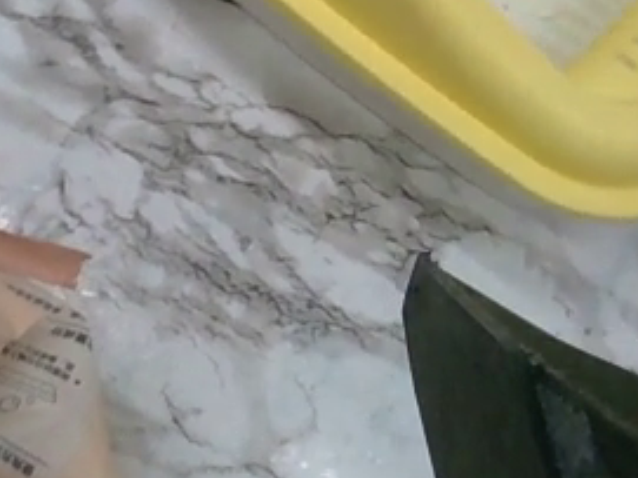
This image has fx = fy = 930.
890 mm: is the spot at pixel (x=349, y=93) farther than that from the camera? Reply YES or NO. NO
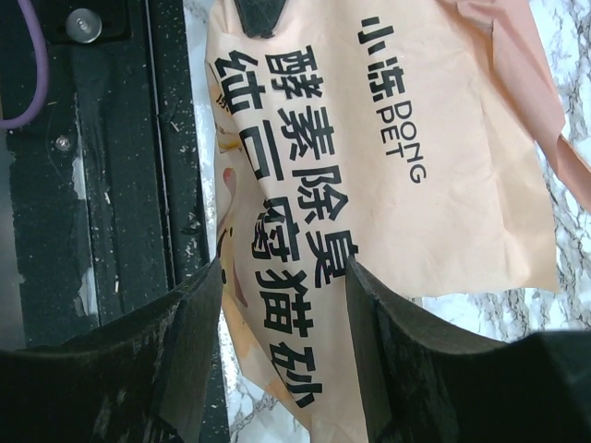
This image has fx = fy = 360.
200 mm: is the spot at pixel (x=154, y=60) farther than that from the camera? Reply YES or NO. YES
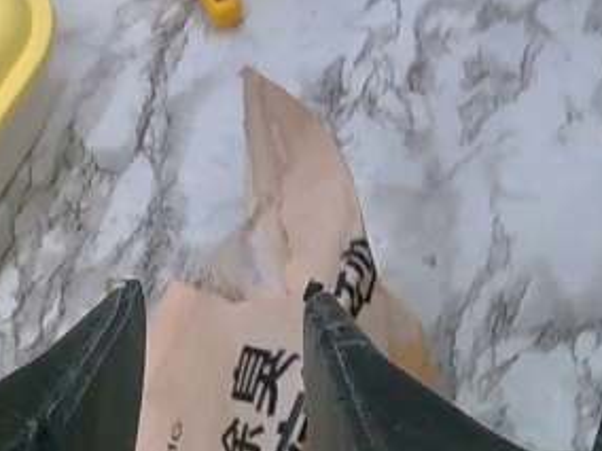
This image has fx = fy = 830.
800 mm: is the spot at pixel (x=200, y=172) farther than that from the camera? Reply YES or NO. NO
